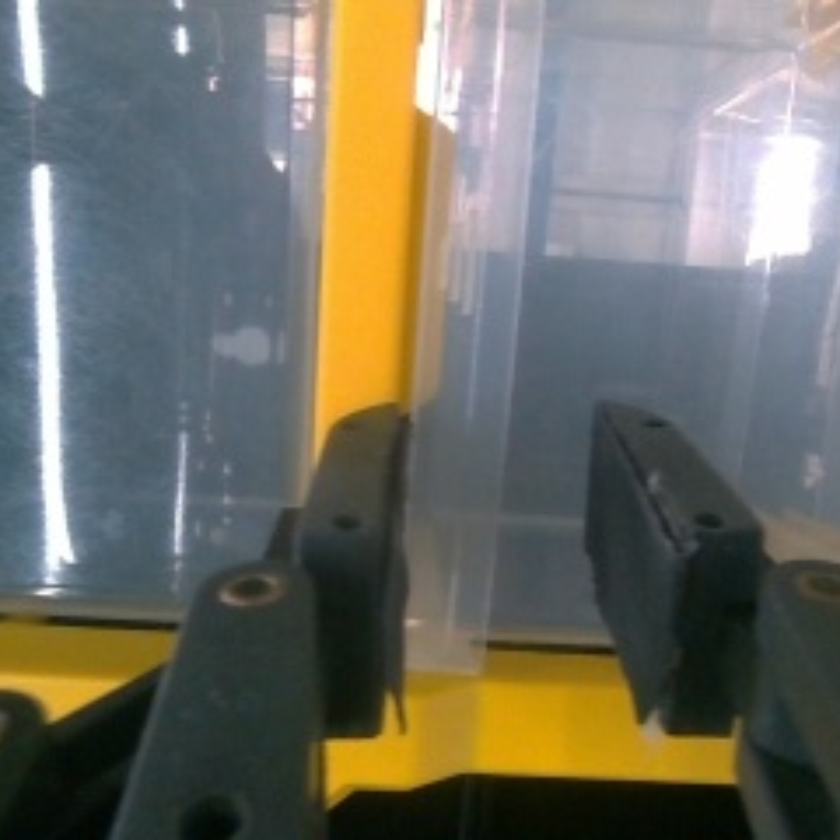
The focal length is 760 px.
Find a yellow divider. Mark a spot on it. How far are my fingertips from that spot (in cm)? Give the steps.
Where the fingertips would meet: at (489, 470), depth ≈ 11.4 cm
Yellow divider: at (365, 211), depth ≈ 10.2 cm
Forward = object depth − fingertip depth = 10.2 − 11.4 = -1.2 cm
Right of the fingertips ≈ -1.8 cm
Down from the fingertips ≈ -3.6 cm
Total distance = √(forward² + right² + down²) = √((-1.2)² + (-1.8)² + (-3.6)²) = 4.2 cm
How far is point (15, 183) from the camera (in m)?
0.11
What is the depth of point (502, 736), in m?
0.11
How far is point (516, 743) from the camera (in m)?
0.11
